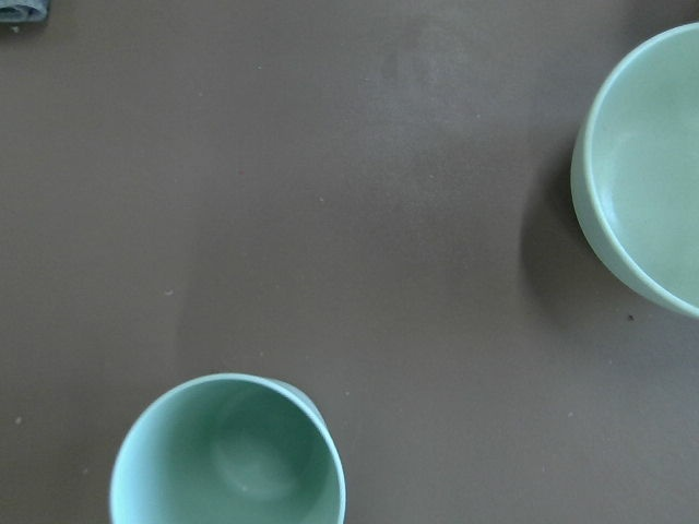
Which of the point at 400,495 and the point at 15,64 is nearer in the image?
the point at 400,495

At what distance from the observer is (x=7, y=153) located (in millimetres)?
267

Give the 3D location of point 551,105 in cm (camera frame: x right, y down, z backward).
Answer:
(10.8, -8.4, -27.3)

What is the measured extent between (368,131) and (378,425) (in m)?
0.152

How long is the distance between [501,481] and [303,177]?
18.2cm

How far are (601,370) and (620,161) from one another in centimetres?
10.7

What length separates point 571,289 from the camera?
0.851 feet

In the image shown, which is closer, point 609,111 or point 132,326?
point 609,111

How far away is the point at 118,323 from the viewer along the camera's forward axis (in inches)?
10.05

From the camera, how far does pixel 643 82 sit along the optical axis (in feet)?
0.770

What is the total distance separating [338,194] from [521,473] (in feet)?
0.546

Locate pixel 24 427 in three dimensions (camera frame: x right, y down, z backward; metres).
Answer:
(-0.161, 0.082, -0.248)

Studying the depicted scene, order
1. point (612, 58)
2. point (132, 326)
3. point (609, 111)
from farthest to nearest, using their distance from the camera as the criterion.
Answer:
point (612, 58) → point (132, 326) → point (609, 111)

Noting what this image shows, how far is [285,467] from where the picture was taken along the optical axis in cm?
24.4

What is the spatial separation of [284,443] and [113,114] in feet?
0.638

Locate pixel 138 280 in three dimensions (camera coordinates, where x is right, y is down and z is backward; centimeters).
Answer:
(-10.9, 1.0, -25.8)

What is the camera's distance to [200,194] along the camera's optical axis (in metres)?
0.265

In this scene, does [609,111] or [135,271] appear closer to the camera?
[609,111]

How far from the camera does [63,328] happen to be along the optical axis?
25.5cm

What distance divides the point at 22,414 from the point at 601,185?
0.311m

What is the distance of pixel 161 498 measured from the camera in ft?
0.628

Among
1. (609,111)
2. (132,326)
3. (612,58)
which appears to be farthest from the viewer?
(612,58)

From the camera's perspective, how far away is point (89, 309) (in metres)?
0.256
